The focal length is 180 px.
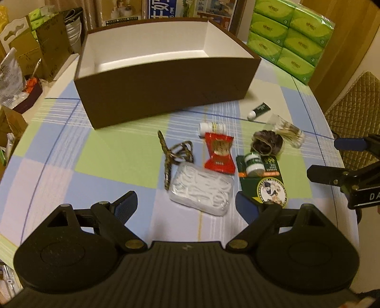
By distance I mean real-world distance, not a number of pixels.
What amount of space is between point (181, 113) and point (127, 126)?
110 mm

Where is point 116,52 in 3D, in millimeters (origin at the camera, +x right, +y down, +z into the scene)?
(-193, -269, 405)

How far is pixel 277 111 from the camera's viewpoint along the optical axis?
388 millimetres

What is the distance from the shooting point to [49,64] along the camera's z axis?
2.526ft

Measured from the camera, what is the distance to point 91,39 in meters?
0.34

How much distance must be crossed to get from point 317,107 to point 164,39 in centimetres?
50.8

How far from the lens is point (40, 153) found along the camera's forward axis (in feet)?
0.85

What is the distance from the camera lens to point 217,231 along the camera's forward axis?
9.12 inches

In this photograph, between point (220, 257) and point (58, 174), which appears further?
point (58, 174)

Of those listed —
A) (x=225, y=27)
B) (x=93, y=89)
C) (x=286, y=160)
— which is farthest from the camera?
(x=225, y=27)

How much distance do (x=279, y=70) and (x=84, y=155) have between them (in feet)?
2.04

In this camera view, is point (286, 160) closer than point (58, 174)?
No

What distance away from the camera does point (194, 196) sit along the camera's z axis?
0.768ft

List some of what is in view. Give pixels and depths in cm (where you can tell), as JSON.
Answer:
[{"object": "red packet", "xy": [218, 151], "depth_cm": 27.6}, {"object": "patterned hair clip", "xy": [167, 156], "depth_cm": 27.8}, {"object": "brown scrunchie", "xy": [266, 141], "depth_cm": 27.9}, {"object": "padded chair", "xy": [354, 113]}, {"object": "empty brown box", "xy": [164, 94], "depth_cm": 29.9}, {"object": "small jar", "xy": [255, 165], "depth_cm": 26.6}]

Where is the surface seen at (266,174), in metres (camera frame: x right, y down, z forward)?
(0.143, 0.042, 0.290)

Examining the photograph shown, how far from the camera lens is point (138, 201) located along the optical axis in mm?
245

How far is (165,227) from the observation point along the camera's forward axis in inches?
8.96

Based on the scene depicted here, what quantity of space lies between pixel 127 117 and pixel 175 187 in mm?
164
